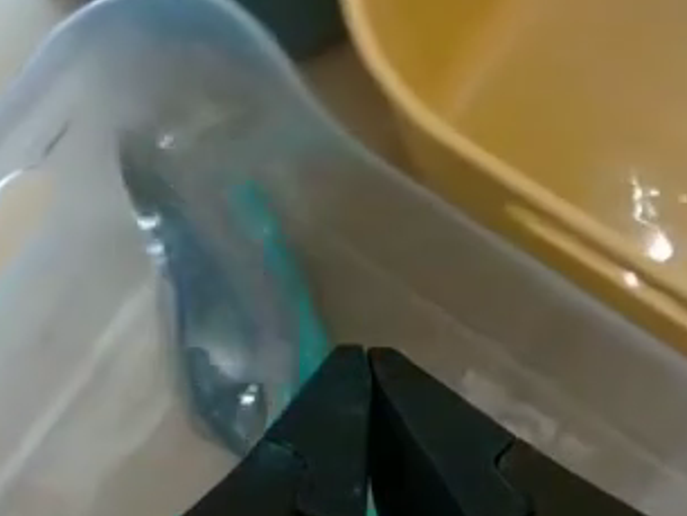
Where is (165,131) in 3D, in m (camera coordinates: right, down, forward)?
(-0.048, -0.034, 0.195)

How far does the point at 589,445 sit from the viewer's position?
17.3cm

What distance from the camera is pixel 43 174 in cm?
19.7

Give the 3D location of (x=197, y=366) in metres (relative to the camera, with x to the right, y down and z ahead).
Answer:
(-0.037, 0.027, 0.181)

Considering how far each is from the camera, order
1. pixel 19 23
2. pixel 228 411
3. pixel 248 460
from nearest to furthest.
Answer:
pixel 248 460 < pixel 228 411 < pixel 19 23

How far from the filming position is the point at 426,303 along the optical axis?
0.597 feet

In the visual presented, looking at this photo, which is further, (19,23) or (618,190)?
(19,23)

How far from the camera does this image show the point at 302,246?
18.6 centimetres

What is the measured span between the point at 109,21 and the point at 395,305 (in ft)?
0.353

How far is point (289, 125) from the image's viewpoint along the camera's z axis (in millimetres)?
188

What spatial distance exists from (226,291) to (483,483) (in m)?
0.126

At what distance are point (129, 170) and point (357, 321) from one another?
0.074m

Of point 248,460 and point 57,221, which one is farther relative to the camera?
point 57,221

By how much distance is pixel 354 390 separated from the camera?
87 millimetres

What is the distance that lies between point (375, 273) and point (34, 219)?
0.307 feet

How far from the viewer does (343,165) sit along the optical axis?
18.8cm

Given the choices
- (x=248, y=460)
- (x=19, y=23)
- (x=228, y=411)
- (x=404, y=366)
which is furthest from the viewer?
(x=19, y=23)

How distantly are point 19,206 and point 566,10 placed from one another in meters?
0.155

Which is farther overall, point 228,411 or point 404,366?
point 228,411

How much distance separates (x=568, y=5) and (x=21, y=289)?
16.2 centimetres

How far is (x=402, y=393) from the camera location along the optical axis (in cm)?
8.7

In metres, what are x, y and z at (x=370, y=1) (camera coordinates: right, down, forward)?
(0.004, -0.042, 0.120)

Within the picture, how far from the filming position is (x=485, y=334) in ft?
0.589
